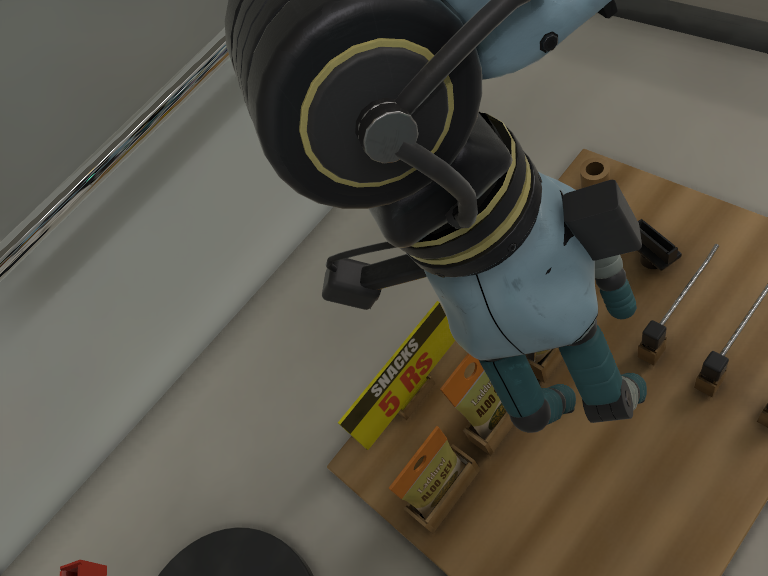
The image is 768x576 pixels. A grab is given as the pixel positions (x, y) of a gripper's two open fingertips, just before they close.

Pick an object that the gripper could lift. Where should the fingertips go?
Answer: [[388, 515], [466, 429]]

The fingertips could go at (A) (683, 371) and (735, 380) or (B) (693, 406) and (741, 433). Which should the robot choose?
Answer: A

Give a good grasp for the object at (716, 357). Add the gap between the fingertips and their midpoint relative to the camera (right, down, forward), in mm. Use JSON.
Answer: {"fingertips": [[688, 366], [733, 392]], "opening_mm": 37, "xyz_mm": [261, 73, 519]}

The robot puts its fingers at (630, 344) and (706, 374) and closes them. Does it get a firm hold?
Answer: No

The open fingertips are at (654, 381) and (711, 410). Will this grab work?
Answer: No

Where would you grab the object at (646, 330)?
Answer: [[631, 336], [674, 358]]

